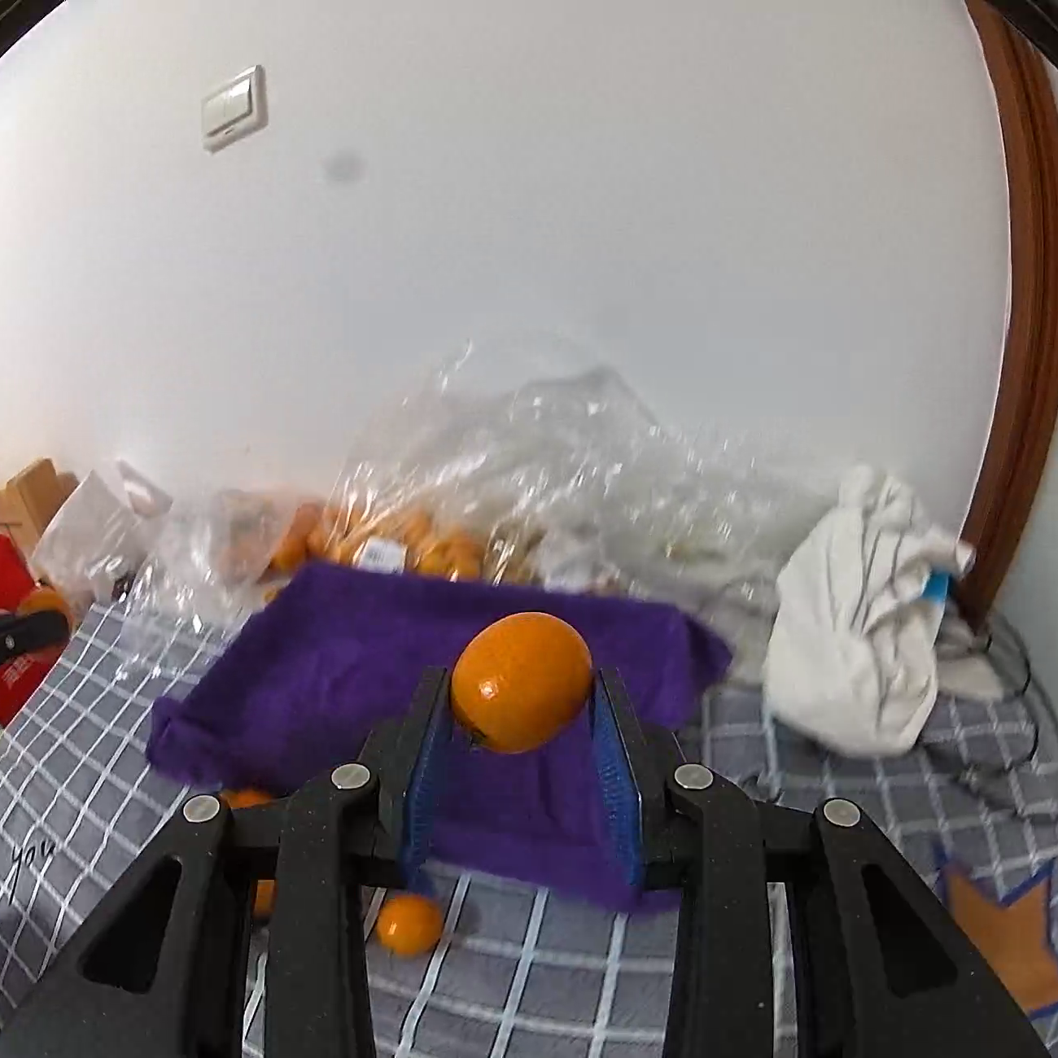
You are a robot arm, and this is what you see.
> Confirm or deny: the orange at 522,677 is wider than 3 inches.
no
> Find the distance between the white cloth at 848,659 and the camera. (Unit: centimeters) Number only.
25.0
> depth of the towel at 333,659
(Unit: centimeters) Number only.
37.9
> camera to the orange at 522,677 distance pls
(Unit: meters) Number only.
0.104
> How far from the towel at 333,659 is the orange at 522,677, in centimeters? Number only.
31.8
